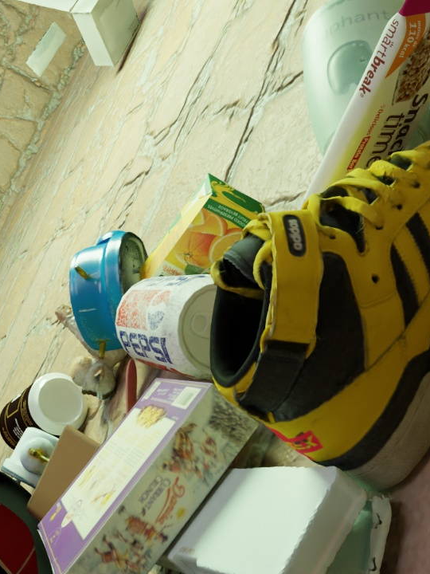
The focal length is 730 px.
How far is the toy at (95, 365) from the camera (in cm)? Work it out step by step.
Opposite edges: (54, 311), (119, 364)
Actual size ≈ 9.2 cm
Apparent size = √((119 - 54)² + (364 - 311)²) = 84 px
Depth = focal length · actual size / apparent size = 730 · 9.2 / 84 = 80.0 cm
